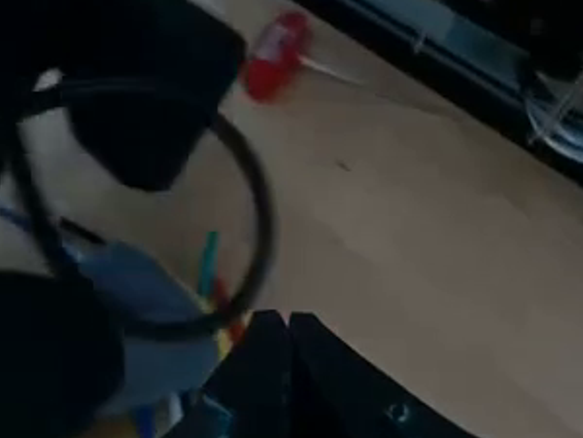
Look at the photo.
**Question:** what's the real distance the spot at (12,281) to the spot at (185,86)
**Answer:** ~10.1 centimetres

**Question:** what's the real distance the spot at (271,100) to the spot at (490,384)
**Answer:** ~19.0 centimetres

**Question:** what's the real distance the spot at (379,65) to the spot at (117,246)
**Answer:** ~21.8 centimetres

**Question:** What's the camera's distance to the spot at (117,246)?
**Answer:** ~25.5 centimetres

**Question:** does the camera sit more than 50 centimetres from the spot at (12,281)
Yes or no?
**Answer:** no

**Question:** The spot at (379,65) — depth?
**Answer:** ~40.0 centimetres

